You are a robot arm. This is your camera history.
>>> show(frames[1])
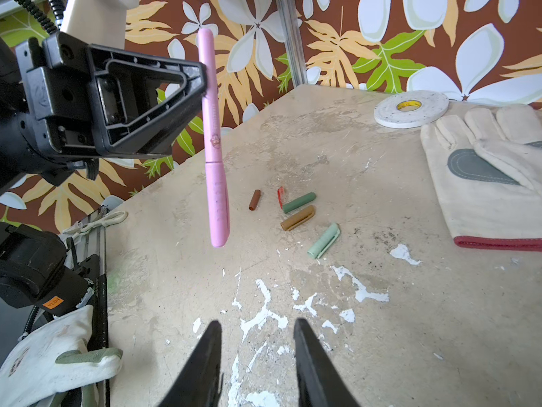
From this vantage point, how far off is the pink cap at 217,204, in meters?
0.160 m
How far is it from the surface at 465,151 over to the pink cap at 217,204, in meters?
0.372 m
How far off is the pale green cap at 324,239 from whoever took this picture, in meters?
0.316 m
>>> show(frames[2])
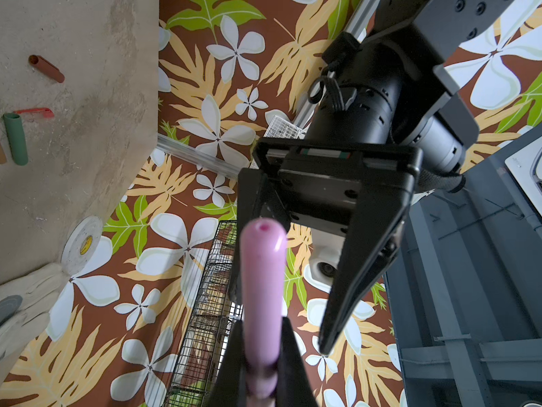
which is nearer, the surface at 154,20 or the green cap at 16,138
the green cap at 16,138
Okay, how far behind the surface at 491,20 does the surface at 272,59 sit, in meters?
0.413 m
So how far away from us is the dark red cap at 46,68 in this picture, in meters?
0.248 m
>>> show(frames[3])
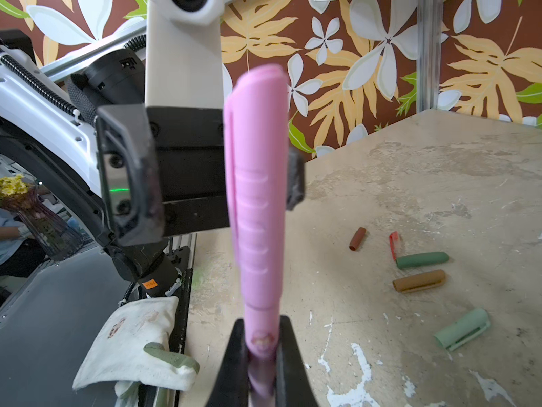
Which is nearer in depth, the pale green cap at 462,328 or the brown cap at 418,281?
the pale green cap
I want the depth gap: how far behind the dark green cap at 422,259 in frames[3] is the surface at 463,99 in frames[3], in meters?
0.301 m
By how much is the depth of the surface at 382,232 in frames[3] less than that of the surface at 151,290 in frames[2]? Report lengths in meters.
0.184 m
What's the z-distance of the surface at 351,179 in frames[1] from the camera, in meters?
0.395 m
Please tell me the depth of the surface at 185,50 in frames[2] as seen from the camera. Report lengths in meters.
0.572 m
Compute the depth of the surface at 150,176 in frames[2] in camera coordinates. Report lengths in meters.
0.724 m
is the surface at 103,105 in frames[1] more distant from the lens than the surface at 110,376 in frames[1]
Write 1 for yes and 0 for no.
0
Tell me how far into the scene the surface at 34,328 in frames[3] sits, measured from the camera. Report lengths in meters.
0.466 m
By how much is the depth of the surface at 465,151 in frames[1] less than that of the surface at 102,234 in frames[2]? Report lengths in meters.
0.184 m
